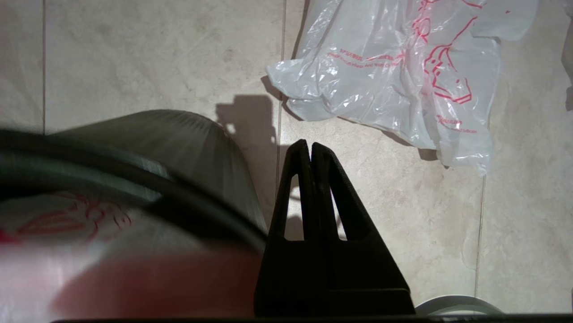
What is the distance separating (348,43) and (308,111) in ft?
0.270

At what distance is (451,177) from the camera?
413 millimetres

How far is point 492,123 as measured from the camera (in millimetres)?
417

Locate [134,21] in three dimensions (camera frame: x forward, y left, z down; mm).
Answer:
(396, 209, -194)

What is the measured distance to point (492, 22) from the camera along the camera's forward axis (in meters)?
0.334

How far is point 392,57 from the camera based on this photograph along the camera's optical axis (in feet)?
1.000

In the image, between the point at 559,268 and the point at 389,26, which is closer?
the point at 389,26

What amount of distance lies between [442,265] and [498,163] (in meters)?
0.168

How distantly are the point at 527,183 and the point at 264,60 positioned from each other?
0.421 m

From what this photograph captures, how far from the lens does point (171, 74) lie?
0.400 meters

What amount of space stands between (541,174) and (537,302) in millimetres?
192

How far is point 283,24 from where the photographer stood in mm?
406

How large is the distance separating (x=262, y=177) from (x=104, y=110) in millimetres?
235

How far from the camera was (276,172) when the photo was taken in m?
0.397

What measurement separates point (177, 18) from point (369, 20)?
0.866 ft

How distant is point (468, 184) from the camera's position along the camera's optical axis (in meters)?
0.415

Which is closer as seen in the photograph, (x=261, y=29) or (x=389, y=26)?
(x=389, y=26)

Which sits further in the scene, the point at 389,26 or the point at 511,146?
the point at 511,146

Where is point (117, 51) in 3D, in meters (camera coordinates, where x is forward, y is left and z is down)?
(0.395, 0.234, -0.153)

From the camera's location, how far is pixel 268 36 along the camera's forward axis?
1.331 ft

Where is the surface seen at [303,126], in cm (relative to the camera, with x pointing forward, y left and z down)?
(39.9, -2.2, -5.0)
